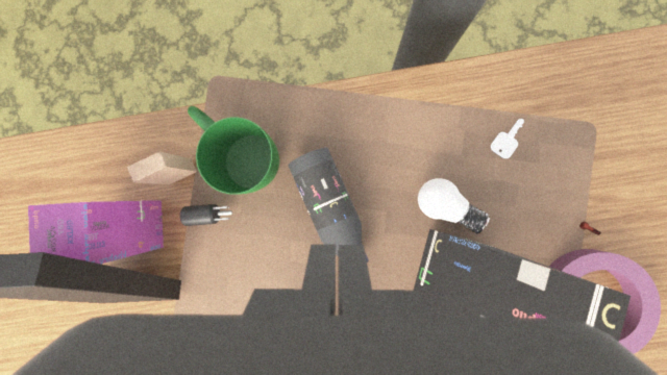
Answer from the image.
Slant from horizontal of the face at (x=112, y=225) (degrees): 90
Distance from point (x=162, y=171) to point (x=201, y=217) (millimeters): 65
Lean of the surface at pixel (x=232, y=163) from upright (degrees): 90
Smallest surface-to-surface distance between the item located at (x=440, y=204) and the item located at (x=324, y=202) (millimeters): 66
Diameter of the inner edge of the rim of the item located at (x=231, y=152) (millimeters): 74
